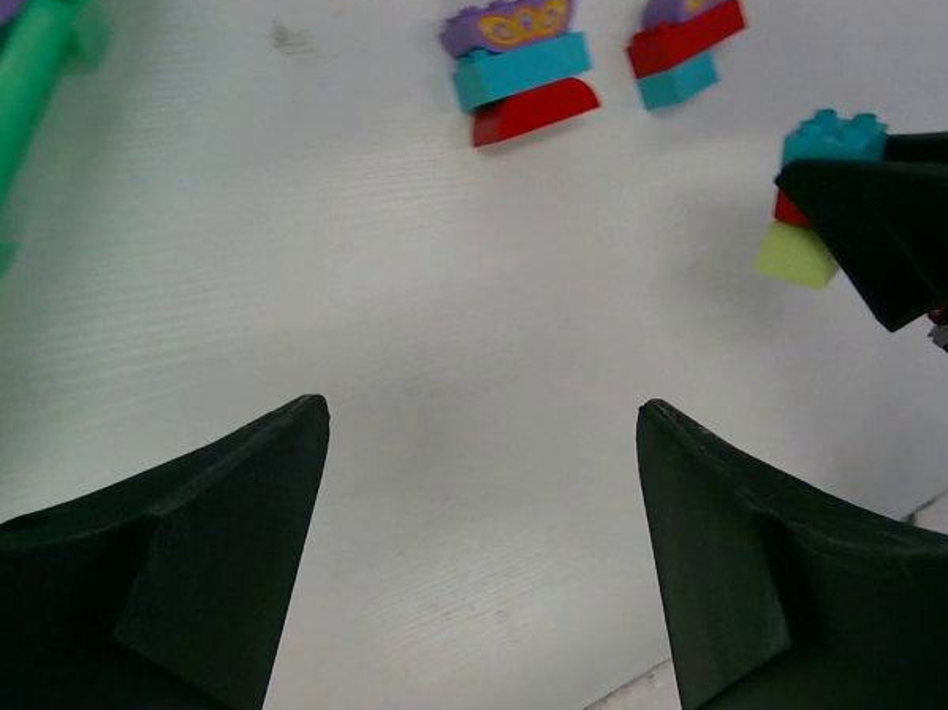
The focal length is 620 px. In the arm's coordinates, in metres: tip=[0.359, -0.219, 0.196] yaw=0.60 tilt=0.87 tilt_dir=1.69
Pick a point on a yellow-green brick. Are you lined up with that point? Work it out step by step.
Yellow-green brick: pixel (793, 255)
Going straight down, the gripper lands at: (315, 331)
Gap right in the picture ≈ 0.184 m
Gap up in the picture ≈ 0.038 m
Picture right, in the arm's axes = (cos(yaw), sin(yaw)) = (cos(0.60), sin(0.60)) = (0.825, 0.565)
Picture up, in the arm's axes = (-sin(yaw), cos(yaw)) = (-0.565, 0.825)
Move = gap right * picture right + gap up * picture up = 0.184 * (0.825, 0.565) + 0.038 * (-0.565, 0.825) = (0.130, 0.135) m
Target = tip + move = (0.359, -0.219) + (0.130, 0.135) = (0.489, -0.084) m
Distance to move = sqrt(0.130^2 + 0.135^2) = 0.187 m
Lined up (within 0.02 m)? 0.187 >= 0.02, so no
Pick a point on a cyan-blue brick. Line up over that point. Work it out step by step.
Cyan-blue brick: pixel (828, 136)
Going straight down, the gripper lands at: (315, 331)
Gap right in the picture ≈ 0.181 m
Gap up in the picture ≈ 0.087 m
Picture right, in the arm's axes = (cos(yaw), sin(yaw)) = (cos(0.60), sin(0.60)) = (0.825, 0.565)
Picture up, in the arm's axes = (-sin(yaw), cos(yaw)) = (-0.565, 0.825)
Move = gap right * picture right + gap up * picture up = 0.181 * (0.825, 0.565) + 0.087 * (-0.565, 0.825) = (0.100, 0.174) m
Target = tip + move = (0.359, -0.219) + (0.100, 0.174) = (0.459, -0.045) m
Distance to move = sqrt(0.100^2 + 0.174^2) = 0.201 m
Lined up before the move (within 0.02 m)? 0.201 >= 0.02, so no
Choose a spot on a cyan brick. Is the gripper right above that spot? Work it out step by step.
Cyan brick: pixel (486, 78)
Going straight down, the gripper lands at: (315, 331)
Gap right in the picture ≈ 0.074 m
Gap up in the picture ≈ 0.119 m
Picture right, in the arm's axes = (cos(yaw), sin(yaw)) = (cos(0.60), sin(0.60)) = (0.825, 0.565)
Picture up, in the arm's axes = (-sin(yaw), cos(yaw)) = (-0.565, 0.825)
Move = gap right * picture right + gap up * picture up = 0.074 * (0.825, 0.565) + 0.119 * (-0.565, 0.825) = (-0.006, 0.140) m
Target = tip + move = (0.359, -0.219) + (-0.006, 0.140) = (0.353, -0.079) m
Distance to move = sqrt((-0.006)^2 + 0.140^2) = 0.140 m
Lined up (within 0.02 m)? 0.140 >= 0.02, so no
